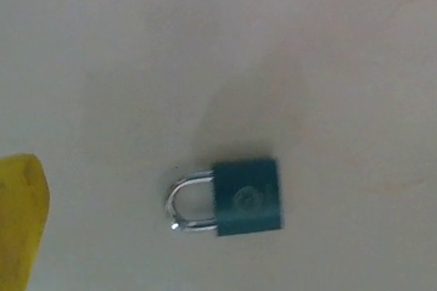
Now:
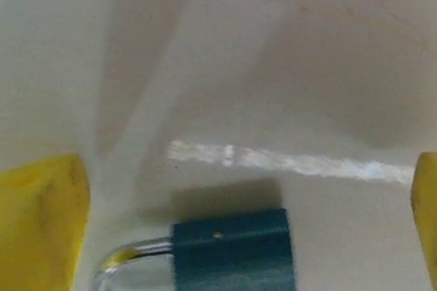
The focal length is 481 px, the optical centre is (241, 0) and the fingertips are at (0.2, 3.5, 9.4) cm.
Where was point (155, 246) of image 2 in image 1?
[203, 173]
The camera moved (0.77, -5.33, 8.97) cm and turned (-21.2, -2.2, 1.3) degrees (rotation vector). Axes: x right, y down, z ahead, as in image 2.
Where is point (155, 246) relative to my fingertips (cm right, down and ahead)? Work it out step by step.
In image 1: (203, 173)
Lens distortion: small
Corrected for the turn = (203, 173) rotated by (21.2, 2.2, -1.3) degrees = (225, -12)
Parallax in y = -12 - 246 = -258 px
Pixels from centre = -12 - 0 = -12 px
Depth = (focal length * move down - pixels from centre * move ahead) / parallax = (481 * (-5.33) - (-12) * 8.97) / (-258) = (-2563.73 - (-107.64)) / (-258) = -2456.09 / (-258) = 9.5 cm
Right of the camera = (x - centre x) * depth / focal length = (155 - 241) * 9.5 / 481 = -1.7 cm
Down from the camera = (y - centre y) * depth / focal length = (246 - 0) * 9.5 / 481 = 4.9 cm
From the fingertips = (right, down, depth) - fingertips = (-1.7, 4.9, 9.5) - (0.2, 3.5, 9.4) = (-1.9, 1.4, 0.1) cm
Would the fingertips close on that exact spot? maybe
